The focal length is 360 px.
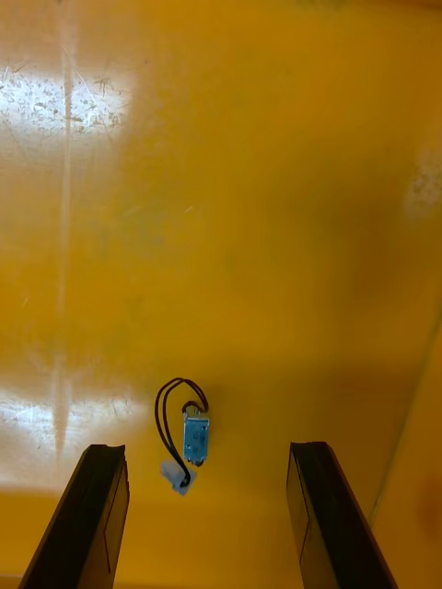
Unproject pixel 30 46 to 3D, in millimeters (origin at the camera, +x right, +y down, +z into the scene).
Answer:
(-60, -79, 118)

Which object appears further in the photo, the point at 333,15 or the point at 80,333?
the point at 80,333

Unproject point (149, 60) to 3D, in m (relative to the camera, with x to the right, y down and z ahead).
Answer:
(-0.021, -0.076, 0.120)

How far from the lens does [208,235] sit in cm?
13.6

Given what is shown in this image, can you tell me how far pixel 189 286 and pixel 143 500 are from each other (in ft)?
0.352

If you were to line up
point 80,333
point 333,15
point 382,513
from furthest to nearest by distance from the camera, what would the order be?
point 382,513 → point 80,333 → point 333,15

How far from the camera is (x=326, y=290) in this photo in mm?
143

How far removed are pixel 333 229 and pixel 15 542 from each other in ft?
0.681

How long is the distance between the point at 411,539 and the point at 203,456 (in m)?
0.097

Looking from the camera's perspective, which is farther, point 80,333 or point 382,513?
point 382,513

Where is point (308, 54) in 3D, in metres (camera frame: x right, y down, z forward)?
(0.032, -0.078, 0.121)

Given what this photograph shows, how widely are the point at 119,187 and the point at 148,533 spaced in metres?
0.163

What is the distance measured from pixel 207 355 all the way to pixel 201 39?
0.377 feet

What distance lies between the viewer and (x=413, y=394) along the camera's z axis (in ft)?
0.516

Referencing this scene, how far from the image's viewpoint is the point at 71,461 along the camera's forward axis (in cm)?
16.2

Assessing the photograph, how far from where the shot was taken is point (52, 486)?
0.544 ft

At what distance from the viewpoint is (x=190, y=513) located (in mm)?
172

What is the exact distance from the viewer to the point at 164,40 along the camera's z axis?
118 millimetres

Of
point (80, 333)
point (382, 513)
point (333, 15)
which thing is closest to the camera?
point (333, 15)

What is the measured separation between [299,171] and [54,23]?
3.74 inches

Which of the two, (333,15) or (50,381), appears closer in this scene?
(333,15)

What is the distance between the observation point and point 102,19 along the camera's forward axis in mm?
116

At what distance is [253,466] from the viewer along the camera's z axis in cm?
16.6
